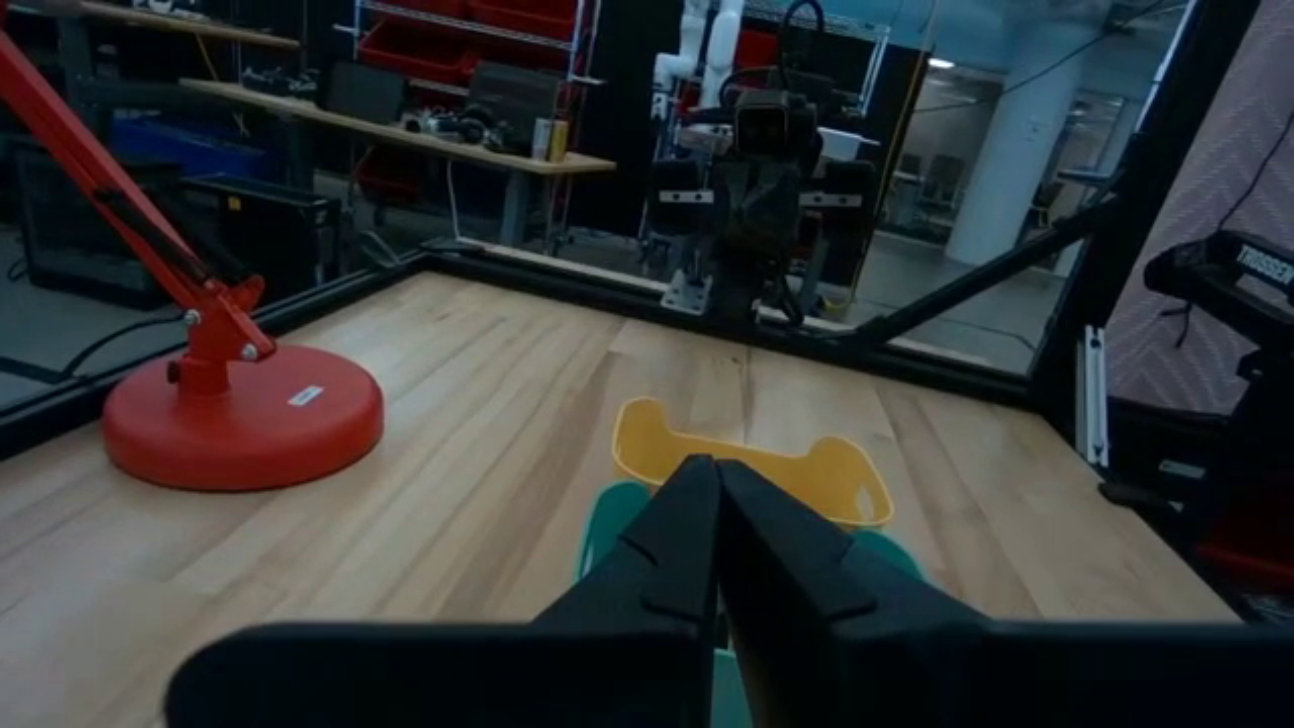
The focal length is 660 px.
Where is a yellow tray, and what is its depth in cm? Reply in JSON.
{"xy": [829, 476], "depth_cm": 42.2}
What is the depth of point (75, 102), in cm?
268.2
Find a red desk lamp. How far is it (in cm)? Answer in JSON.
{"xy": [249, 415], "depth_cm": 37.1}
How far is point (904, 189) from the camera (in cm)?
389.1
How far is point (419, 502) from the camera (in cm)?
37.6
